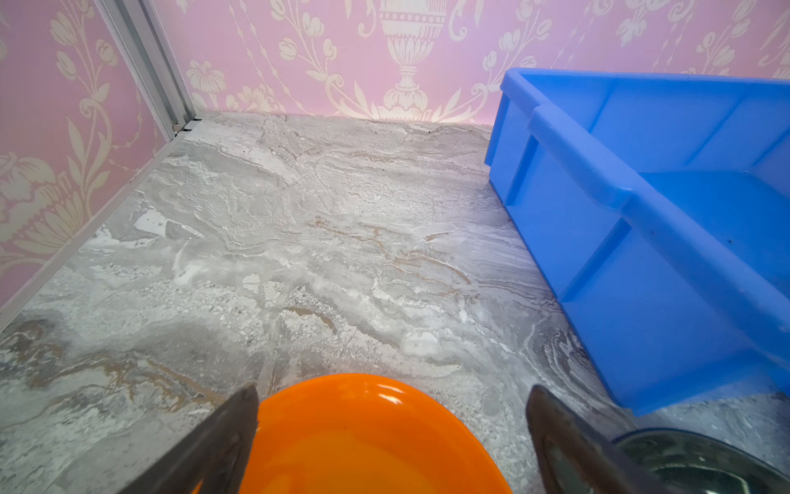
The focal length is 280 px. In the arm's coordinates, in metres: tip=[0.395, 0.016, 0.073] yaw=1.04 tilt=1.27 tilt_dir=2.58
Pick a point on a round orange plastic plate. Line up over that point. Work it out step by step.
Round orange plastic plate: pixel (363, 441)
Going straight down, the gripper lands at: (383, 439)
Gap right in the picture ≈ -0.009 m
Gap up in the picture ≈ -0.001 m
Picture right, in the arm's axes = (cos(yaw), sin(yaw)) = (cos(1.04), sin(1.04)) = (0.506, 0.862)
Picture up, in the arm's axes = (-sin(yaw), cos(yaw)) = (-0.862, 0.506)
Move = gap right × picture right + gap up × picture up = -0.009 × (0.506, 0.862) + (-0.001) × (-0.862, 0.506) = (-0.004, -0.008) m
New position = tip + move = (0.395, 0.016) + (-0.004, -0.008) = (0.391, 0.008) m
Distance to move = √((-0.004)² + (-0.008)²) = 0.009 m
Already lined up (within 0.02 m)? 0.009 < 0.02, so yes
